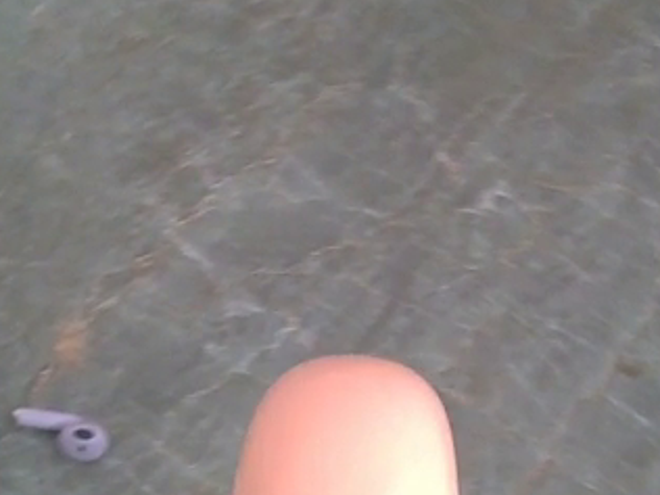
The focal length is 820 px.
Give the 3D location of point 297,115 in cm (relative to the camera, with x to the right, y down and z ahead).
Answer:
(-1.5, -6.0, 38.8)

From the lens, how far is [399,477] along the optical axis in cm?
6.5

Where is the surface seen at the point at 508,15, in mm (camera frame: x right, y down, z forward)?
(100, -128, 476)

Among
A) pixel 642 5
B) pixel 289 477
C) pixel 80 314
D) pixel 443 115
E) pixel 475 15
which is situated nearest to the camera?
pixel 289 477

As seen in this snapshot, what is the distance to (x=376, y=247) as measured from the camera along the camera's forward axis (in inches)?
14.13

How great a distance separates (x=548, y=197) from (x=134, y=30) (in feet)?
0.691

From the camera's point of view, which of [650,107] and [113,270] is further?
[650,107]

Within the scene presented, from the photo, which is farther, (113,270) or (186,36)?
(186,36)

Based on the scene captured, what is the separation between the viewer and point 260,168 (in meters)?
0.365

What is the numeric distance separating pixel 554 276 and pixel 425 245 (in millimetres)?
64

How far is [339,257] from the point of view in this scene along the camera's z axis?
0.350 m

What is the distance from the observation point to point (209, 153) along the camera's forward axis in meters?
0.362

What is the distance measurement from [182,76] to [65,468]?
18.9cm

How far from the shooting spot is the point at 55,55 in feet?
1.205

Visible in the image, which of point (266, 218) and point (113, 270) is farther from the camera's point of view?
point (266, 218)

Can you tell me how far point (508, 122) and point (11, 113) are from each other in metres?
0.237

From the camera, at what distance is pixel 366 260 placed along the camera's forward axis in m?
0.354

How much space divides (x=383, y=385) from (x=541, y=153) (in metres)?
0.369

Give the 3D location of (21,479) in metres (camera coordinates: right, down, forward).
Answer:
(-0.102, 0.076, 0.264)

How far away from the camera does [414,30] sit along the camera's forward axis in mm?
446

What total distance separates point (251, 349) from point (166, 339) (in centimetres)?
3.3

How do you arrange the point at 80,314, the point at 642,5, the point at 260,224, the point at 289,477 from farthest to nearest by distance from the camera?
the point at 642,5 → the point at 260,224 → the point at 80,314 → the point at 289,477

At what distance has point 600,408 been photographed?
1.136 ft
